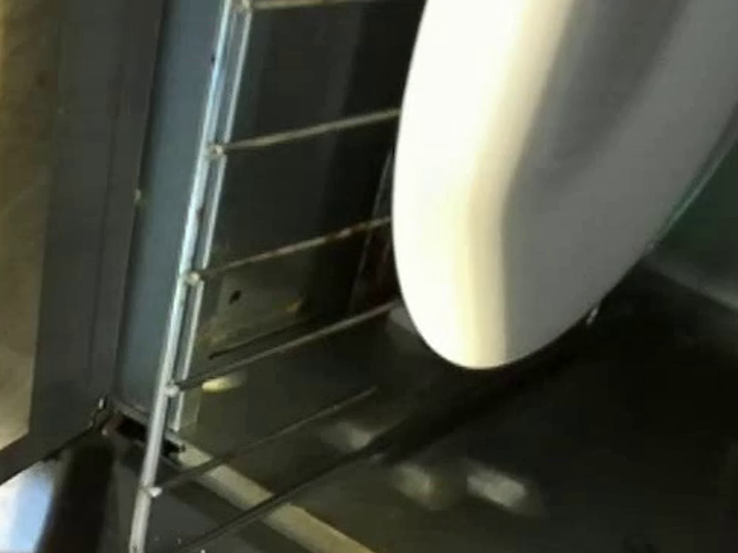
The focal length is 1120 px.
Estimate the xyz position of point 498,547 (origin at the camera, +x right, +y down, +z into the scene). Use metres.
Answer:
(0.031, 0.067, 0.281)

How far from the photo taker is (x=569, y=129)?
258 millimetres

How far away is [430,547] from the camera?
0.276 meters

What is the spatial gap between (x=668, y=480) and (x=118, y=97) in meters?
0.185

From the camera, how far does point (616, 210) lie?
292 millimetres

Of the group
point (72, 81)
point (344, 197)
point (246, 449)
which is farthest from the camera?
point (344, 197)

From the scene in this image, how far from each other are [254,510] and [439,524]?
0.155 ft

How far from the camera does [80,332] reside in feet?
0.886

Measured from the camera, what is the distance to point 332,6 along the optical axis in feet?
0.953

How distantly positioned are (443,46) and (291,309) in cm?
14.9

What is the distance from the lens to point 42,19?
0.822 ft

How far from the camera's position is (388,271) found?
367 millimetres

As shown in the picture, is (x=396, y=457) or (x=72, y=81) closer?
(x=72, y=81)

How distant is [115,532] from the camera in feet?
0.460

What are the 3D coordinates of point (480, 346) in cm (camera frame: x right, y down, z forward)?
(2.4, 1.6, 25.7)

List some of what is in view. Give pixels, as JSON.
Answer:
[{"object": "wire rack", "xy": [219, 148]}]

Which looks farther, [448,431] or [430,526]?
[448,431]
